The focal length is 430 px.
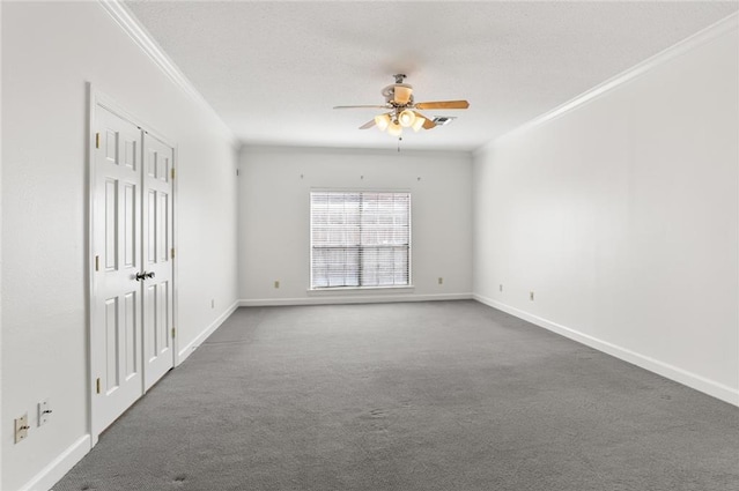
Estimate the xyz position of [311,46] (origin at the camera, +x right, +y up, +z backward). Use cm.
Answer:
(-46, 158, -342)

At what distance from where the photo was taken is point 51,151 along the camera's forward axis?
2.12 meters

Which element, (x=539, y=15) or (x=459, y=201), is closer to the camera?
(x=539, y=15)

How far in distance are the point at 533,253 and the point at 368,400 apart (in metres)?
3.70

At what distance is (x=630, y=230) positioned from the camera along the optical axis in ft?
13.3

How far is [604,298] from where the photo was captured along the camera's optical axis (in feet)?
14.6

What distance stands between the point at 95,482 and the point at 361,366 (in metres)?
2.25

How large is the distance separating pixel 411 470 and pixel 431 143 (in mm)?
5817

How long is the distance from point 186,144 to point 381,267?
167 inches

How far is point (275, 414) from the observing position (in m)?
2.93

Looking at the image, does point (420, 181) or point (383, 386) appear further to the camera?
point (420, 181)

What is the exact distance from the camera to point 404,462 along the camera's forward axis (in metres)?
2.30

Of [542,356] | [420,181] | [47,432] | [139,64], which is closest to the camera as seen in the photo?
[47,432]

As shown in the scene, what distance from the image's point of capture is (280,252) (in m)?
7.39

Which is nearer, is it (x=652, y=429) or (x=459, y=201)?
(x=652, y=429)

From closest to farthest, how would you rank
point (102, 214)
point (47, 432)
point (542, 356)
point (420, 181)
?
1. point (47, 432)
2. point (102, 214)
3. point (542, 356)
4. point (420, 181)

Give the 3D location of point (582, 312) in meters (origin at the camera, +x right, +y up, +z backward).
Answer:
(2.39, -0.75, -4.82)

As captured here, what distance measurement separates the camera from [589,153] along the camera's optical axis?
4690 mm

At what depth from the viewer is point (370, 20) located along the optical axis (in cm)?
301

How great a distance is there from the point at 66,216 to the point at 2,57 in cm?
78

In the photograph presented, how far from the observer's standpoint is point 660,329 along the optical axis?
12.2ft

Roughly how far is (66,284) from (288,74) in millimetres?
2643

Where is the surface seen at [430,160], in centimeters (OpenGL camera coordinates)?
(112, 157, -787)
